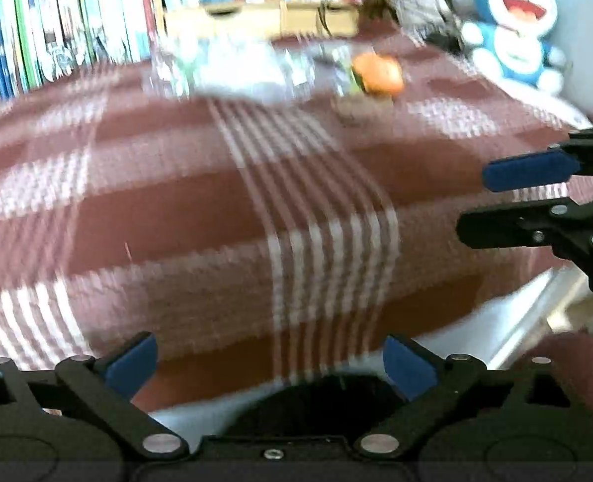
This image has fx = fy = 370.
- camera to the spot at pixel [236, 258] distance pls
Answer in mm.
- approximately 211 millimetres
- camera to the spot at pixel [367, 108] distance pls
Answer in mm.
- approximately 369 millimetres
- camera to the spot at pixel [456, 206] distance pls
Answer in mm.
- approximately 251 millimetres
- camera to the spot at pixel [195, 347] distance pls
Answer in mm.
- approximately 235 millimetres
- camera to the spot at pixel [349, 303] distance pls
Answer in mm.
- approximately 266 millimetres
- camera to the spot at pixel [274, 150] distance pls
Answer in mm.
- approximately 292 millimetres
